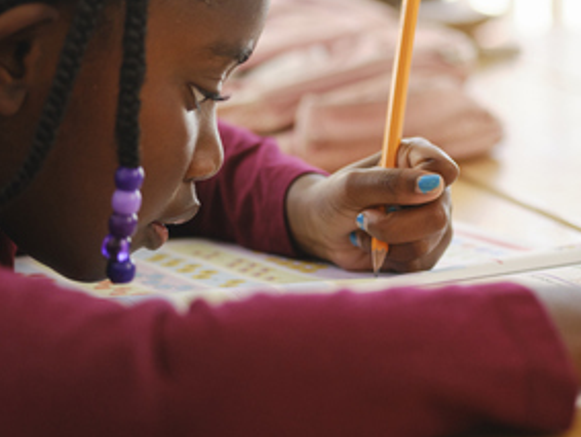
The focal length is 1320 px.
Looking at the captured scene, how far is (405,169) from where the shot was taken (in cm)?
92

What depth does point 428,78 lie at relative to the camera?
4.54ft

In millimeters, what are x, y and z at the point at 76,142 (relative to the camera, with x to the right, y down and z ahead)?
(-117, -42, 735)

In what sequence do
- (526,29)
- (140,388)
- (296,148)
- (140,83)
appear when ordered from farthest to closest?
(526,29)
(296,148)
(140,83)
(140,388)

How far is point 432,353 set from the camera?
57 centimetres

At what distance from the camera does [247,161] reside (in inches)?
43.1

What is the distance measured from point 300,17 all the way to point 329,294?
112cm

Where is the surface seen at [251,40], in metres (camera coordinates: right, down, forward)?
(-0.02, -0.11, 0.79)

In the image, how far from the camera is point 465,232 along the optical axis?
1.04 m

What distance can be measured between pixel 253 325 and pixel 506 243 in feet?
1.51

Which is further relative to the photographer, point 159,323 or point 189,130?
point 189,130

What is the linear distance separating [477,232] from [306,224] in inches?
5.8

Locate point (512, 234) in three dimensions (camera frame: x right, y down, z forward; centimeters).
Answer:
(18, 1, 105)

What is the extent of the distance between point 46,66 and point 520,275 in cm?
33

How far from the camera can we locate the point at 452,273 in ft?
2.80

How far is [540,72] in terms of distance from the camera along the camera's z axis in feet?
6.41

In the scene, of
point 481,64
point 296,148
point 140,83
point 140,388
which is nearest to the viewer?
point 140,388

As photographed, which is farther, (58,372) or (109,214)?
(109,214)

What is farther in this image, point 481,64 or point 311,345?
point 481,64

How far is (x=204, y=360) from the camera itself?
0.56m

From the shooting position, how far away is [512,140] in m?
1.44

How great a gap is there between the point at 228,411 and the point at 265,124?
879mm

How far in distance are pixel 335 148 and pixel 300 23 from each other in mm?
378
